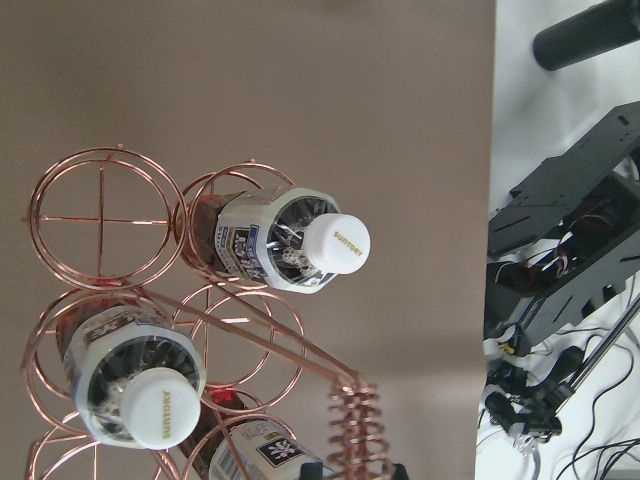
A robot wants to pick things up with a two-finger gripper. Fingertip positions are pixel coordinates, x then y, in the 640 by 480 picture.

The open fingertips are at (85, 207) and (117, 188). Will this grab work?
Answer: Yes

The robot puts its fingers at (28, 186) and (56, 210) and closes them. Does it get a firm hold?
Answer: Yes

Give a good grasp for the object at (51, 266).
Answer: [[43, 164], [116, 224]]

